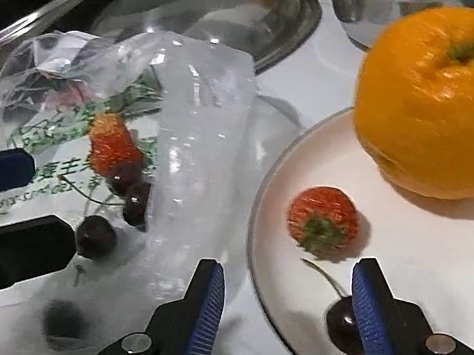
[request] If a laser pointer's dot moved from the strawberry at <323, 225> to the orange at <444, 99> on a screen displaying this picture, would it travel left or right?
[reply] right
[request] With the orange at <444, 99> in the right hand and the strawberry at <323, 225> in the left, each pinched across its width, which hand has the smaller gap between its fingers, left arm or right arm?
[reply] left arm
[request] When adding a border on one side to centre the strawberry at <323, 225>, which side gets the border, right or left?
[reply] right
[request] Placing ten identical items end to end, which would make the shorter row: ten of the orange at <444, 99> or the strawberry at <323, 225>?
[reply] the strawberry
